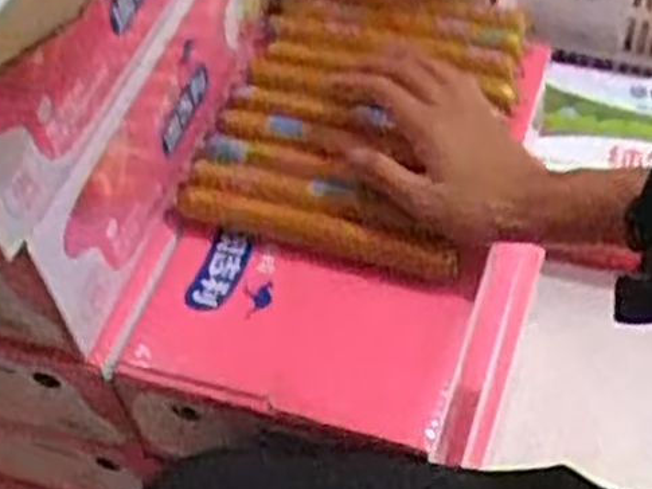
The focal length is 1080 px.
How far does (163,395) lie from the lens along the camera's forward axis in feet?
2.21

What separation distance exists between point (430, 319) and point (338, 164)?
0.12 meters

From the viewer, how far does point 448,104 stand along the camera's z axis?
2.392 ft

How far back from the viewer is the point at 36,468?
855 mm

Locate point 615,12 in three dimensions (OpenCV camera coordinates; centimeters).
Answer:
(29.8, -23.9, 110.3)

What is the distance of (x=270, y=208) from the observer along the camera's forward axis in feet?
2.33

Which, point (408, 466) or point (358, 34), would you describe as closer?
point (408, 466)

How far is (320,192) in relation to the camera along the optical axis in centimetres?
70.8

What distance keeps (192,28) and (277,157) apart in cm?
13.4

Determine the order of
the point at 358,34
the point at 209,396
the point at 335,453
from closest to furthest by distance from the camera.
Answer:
the point at 335,453, the point at 209,396, the point at 358,34

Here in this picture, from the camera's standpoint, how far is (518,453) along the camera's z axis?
3.393 ft

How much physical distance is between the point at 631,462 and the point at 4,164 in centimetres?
73.5

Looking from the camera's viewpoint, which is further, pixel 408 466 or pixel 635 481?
pixel 635 481

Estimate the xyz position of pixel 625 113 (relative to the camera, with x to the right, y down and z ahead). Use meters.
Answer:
(0.306, -0.134, 1.086)

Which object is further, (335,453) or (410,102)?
(410,102)

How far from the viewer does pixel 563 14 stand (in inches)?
43.50

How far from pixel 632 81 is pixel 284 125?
1.645 feet

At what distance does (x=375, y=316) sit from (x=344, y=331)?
0.02 meters

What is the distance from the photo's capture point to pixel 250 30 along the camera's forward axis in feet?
2.66

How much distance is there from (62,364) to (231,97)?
0.753ft

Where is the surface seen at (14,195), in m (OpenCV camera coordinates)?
(-0.157, -0.025, 0.552)

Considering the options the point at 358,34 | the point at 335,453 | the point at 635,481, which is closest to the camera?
the point at 335,453

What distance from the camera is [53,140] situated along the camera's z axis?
1.905 feet
